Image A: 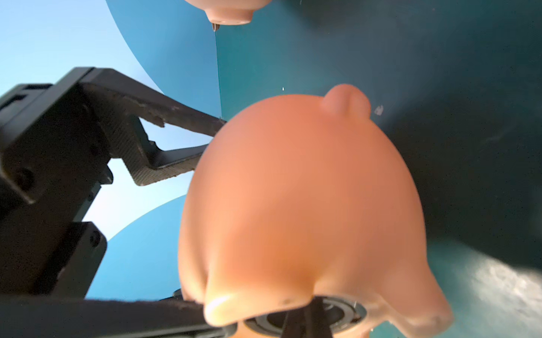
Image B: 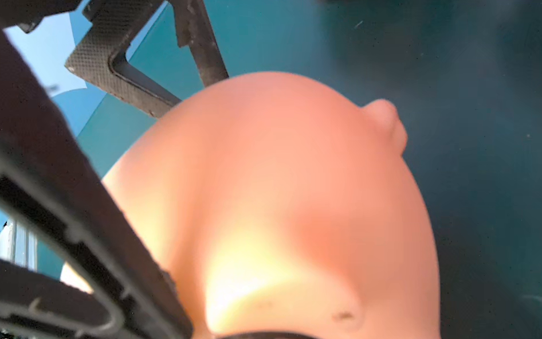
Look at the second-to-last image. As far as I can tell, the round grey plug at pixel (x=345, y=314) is 8.6 cm from the camera.
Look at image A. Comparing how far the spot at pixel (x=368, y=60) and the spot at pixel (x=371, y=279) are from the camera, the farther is the spot at pixel (x=368, y=60).
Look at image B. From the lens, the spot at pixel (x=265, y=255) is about 7.8 cm away.
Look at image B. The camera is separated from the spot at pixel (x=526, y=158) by 14.0 cm.
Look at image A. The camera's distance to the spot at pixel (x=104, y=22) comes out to 52.5 cm.
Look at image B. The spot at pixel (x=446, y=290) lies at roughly 13.5 cm from the camera.
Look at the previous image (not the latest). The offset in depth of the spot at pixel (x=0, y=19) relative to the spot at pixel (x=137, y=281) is -19.6 cm.
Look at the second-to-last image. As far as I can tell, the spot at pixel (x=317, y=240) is 7.2 cm from the camera.
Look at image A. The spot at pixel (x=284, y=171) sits 7.8 cm from the camera.
